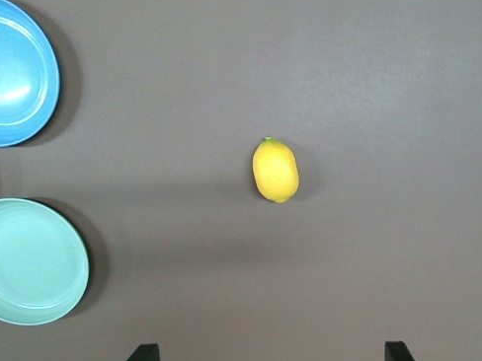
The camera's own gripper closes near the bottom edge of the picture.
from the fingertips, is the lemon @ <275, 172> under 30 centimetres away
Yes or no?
no
